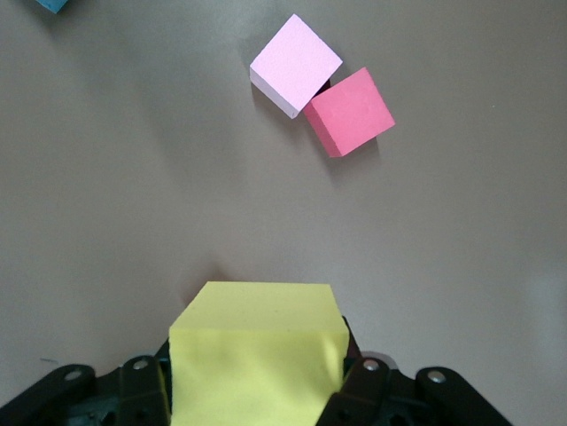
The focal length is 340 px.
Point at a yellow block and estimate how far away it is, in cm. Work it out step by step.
Pixel: (259, 348)
Edges: (170, 354), (345, 354)
Apparent span = 345 - 170 = 175 px
True span: about 6.0 cm
Depth = focal length * true span / apparent span = 340 * 6.0 / 175 = 11.7 cm
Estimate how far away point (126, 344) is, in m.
0.399
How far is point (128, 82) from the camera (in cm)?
35.3
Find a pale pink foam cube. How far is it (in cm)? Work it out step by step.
Pixel: (296, 62)
Edges: (267, 43), (318, 88)
Apparent span = sqrt((318 - 267)^2 + (88 - 43)^2) = 68 px
True span: about 5.9 cm
Depth = focal length * true span / apparent span = 340 * 5.9 / 68 = 29.5 cm
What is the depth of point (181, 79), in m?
0.356
